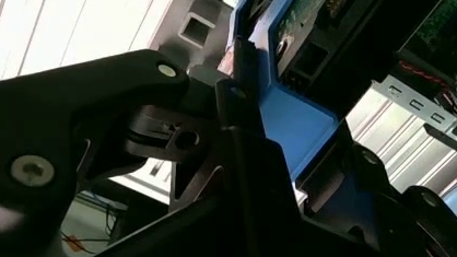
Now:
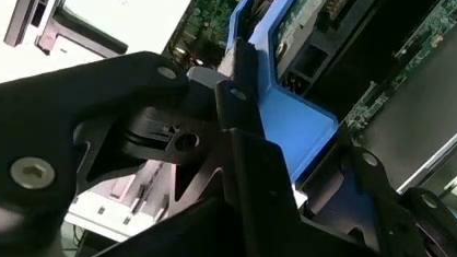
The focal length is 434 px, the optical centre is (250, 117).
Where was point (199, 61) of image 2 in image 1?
hidden
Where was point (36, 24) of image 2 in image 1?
out of view
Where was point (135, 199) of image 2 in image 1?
hidden
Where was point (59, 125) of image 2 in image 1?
on the gripper
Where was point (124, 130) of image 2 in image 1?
on the gripper
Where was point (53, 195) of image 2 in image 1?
on the gripper
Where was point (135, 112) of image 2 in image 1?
on the gripper
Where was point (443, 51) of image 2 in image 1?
out of view
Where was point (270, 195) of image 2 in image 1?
on the gripper
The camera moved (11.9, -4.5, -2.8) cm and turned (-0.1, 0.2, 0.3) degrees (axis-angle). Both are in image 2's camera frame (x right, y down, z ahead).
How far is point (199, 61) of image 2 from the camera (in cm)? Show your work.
In image 1: hidden, so can't triangulate
Estimated depth ≈ 42.2 cm
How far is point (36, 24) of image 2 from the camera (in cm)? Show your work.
In image 1: out of view, so can't triangulate
Estimated depth ≈ 30.2 cm
